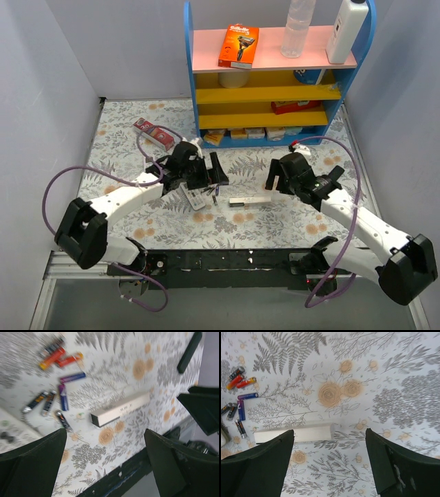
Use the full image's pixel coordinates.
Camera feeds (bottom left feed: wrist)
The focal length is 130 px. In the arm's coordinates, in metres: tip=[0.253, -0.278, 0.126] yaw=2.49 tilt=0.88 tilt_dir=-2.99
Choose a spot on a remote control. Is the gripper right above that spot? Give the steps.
Remote control: pixel (10, 431)
Spot straight below the gripper: (65, 412)
Error right in the image: about -0.082 m
Error up in the image: about -0.008 m
Image right, in the arm's axes = (cos(yaw), sin(yaw)) = (cos(2.49), sin(2.49)) = (-0.795, 0.606)
Image up, in the arm's axes = (-sin(yaw), cos(yaw)) = (-0.606, -0.795)
Move = error right * image right + error up * image up = -0.082 * (-0.795, 0.606) + (-0.008) * (-0.606, -0.795) = (0.070, -0.043) m
New position = tip + move = (0.253, -0.278) + (0.070, -0.043) = (0.323, -0.321) m
Distance to move = sqrt(0.070^2 + (-0.043)^2) = 0.082 m
Lined up (within 0.02 m)? 0.082 >= 0.02, so no
